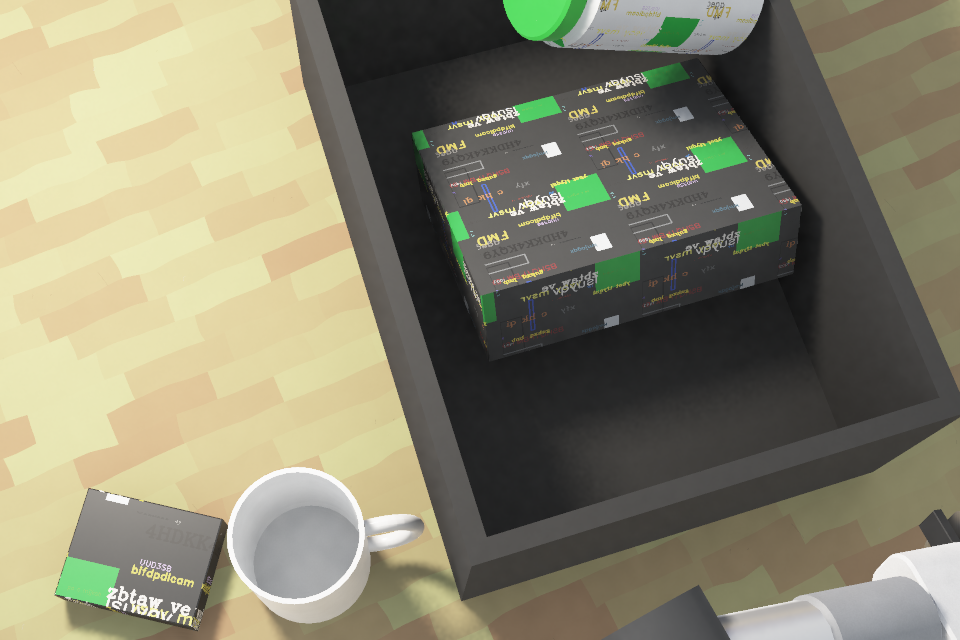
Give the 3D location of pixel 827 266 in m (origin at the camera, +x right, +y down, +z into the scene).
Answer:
(0.228, -0.035, 0.881)

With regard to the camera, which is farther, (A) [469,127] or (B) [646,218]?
(A) [469,127]

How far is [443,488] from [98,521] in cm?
24.9

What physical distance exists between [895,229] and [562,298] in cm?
29.9

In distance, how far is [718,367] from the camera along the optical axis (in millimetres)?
952

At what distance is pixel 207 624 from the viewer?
2.898 ft

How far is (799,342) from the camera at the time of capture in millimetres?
960

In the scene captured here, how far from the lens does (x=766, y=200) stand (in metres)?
0.86

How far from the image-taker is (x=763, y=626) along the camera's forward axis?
0.60m

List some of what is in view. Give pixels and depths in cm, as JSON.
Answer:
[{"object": "mug", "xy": [308, 543], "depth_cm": 89.9}]

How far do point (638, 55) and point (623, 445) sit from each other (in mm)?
305

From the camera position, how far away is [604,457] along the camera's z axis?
92.8cm

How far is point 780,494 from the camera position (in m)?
0.89

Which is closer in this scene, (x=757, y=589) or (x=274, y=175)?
(x=757, y=589)

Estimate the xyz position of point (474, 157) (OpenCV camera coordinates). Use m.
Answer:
(-0.004, -0.110, 0.912)

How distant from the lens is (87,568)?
86.3 centimetres

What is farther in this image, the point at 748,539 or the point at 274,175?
the point at 274,175

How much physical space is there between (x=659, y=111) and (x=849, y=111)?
0.18 meters
